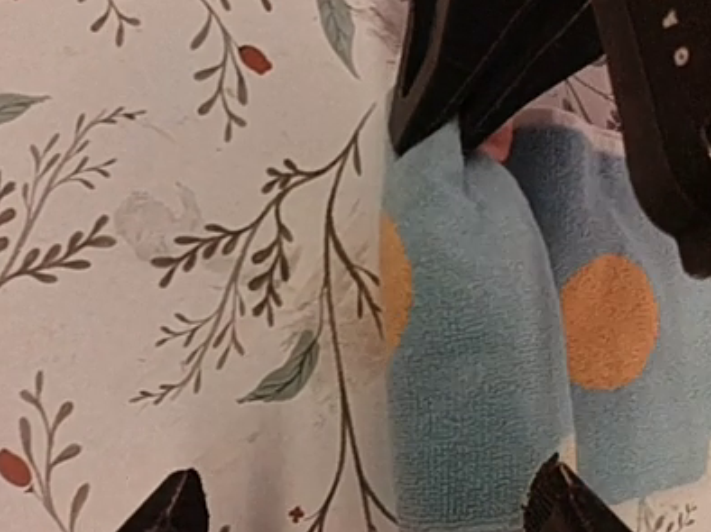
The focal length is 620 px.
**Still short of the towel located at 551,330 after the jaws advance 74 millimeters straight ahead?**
no

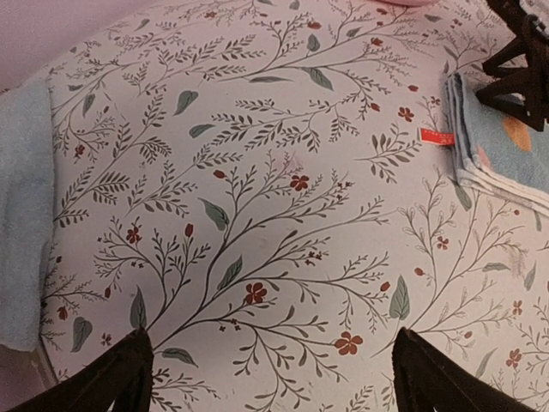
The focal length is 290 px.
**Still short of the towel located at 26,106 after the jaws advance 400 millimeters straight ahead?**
no

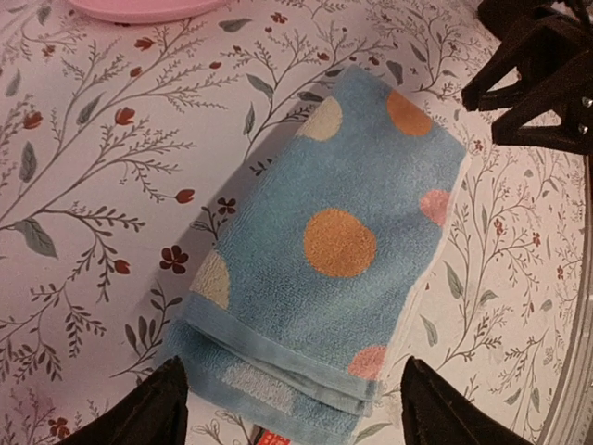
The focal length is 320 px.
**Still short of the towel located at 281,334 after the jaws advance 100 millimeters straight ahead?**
no

